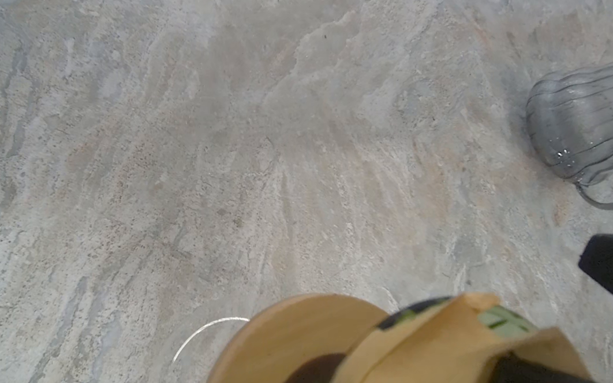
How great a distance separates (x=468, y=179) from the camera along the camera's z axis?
0.383 metres

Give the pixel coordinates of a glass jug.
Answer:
(602, 126)

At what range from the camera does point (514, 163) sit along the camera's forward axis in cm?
41.6

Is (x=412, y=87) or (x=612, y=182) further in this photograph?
(x=612, y=182)

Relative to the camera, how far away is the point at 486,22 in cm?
44.8

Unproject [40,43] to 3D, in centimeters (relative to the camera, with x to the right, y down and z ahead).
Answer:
(-17.5, -9.1, 22.7)

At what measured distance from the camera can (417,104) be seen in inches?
14.72

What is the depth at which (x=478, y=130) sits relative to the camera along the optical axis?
404 millimetres

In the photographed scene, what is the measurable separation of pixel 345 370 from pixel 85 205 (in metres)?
0.197

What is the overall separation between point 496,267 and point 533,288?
1.75 inches

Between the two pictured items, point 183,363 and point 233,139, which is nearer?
point 183,363

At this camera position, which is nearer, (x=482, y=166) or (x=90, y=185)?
(x=90, y=185)

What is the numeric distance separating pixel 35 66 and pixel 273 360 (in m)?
0.226

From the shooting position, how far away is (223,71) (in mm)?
287

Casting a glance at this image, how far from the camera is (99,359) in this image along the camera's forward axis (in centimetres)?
20.9

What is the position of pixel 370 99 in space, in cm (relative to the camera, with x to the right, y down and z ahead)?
(5.1, -7.4, 35.1)

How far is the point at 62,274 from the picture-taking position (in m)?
0.208

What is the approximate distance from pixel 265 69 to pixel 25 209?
19.5 centimetres
